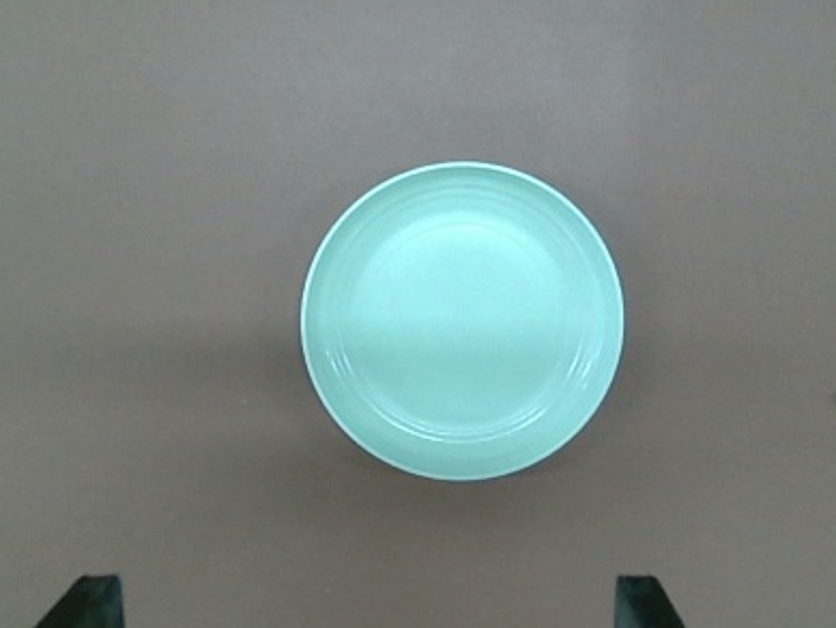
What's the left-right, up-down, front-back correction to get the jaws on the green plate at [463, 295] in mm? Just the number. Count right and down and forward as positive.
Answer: (35, -19, 367)
